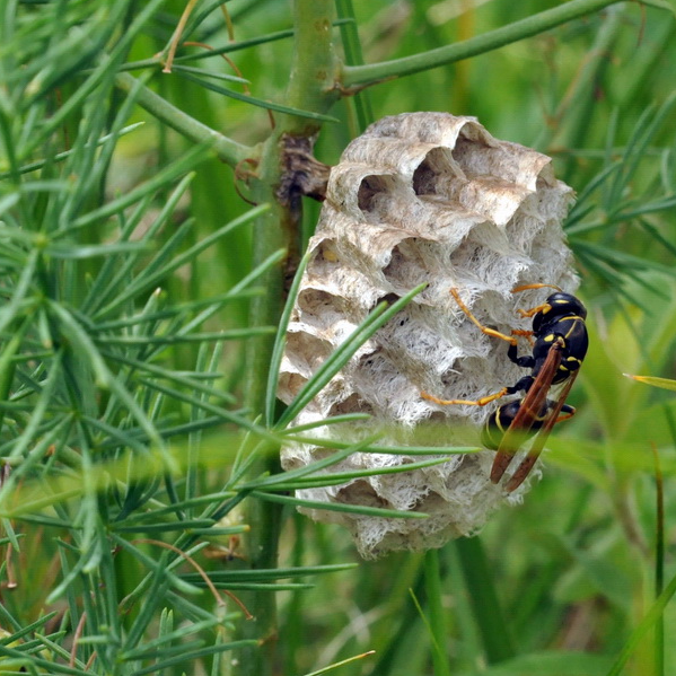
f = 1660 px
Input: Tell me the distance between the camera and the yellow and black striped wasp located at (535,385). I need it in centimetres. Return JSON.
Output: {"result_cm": 13.6}
